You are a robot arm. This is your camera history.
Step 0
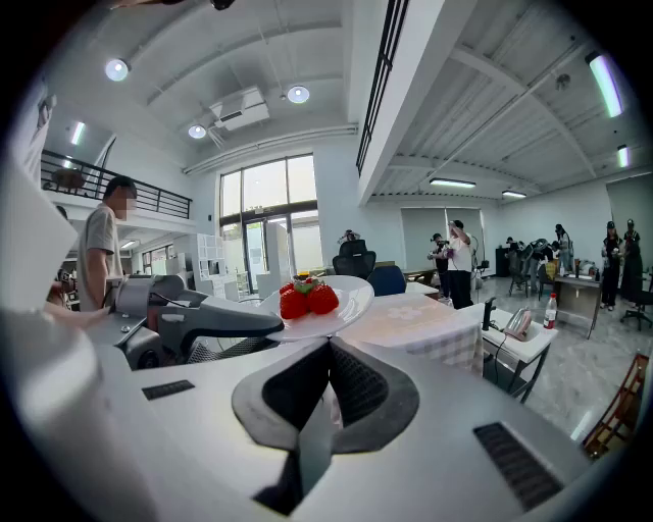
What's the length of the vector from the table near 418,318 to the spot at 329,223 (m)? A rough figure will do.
The actual distance between the table near 418,318 and the spot at 329,223 is close to 4.0 m.

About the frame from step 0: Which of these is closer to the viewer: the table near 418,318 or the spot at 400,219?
Of the table near 418,318 and the spot at 400,219, the camera is closer to the table near 418,318.

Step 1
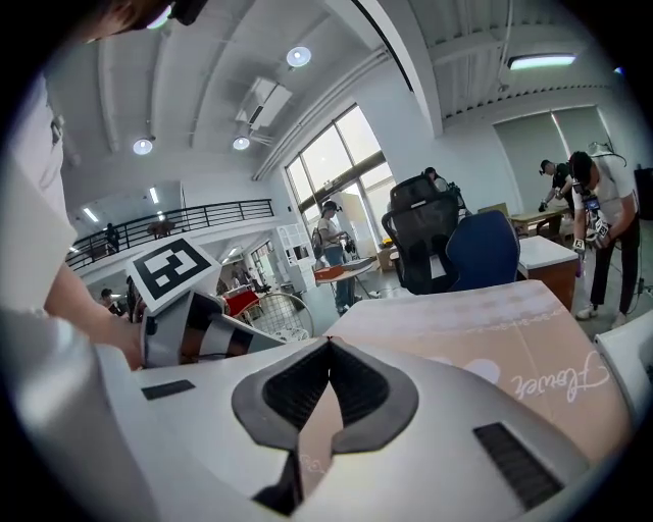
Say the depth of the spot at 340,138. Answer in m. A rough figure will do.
From the lens, the spot at 340,138 is about 3.8 m away.

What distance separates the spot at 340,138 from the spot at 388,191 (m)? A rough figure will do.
The spot at 388,191 lies at a distance from the spot at 340,138 of about 2.2 m.

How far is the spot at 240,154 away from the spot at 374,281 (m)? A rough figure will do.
Straight-line distance, the spot at 240,154 to the spot at 374,281: 6.8 m.

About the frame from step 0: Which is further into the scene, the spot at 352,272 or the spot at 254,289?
For the spot at 352,272 versus the spot at 254,289, the deeper object is the spot at 254,289.

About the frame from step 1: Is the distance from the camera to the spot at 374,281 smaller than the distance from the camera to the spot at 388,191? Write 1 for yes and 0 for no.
1

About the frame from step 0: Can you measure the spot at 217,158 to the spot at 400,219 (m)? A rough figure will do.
Straight-line distance, the spot at 217,158 to the spot at 400,219: 6.4 m.

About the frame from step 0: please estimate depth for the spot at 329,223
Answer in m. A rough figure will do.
From the lens, the spot at 329,223 is about 4.3 m away.

